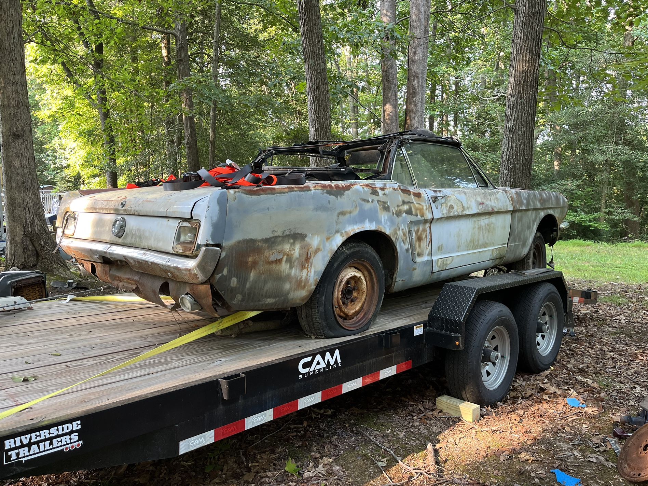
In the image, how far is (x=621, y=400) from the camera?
4056 mm

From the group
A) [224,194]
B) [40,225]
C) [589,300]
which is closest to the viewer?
[224,194]

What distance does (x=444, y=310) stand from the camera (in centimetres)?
363

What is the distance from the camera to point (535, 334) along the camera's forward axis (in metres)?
4.33

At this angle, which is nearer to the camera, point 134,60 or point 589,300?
point 589,300

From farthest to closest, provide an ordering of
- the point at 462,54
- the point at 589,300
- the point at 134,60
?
the point at 134,60 → the point at 462,54 → the point at 589,300

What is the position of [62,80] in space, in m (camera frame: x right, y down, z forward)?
(-9.67, -6.01, 18.29)

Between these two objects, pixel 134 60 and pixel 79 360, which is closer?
pixel 79 360

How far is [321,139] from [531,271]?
398cm

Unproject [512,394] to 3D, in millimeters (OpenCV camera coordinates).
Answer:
(1578, 1272, 4148)

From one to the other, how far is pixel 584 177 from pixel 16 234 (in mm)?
21124

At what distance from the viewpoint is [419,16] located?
11587 millimetres

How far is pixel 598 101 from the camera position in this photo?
2019 centimetres

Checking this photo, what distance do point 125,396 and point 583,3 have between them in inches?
402

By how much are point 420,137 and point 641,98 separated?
794 inches

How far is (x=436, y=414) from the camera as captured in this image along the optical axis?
3742 mm

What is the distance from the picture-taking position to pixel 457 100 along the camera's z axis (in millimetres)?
24388

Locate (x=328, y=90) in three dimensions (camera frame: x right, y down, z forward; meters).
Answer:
(0.06, -2.32, 7.54)

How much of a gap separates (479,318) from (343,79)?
762cm

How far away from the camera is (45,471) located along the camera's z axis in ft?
6.17

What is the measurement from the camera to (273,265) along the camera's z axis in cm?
276

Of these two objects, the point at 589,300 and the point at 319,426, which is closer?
the point at 319,426

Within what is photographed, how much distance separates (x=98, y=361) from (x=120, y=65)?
16154 millimetres
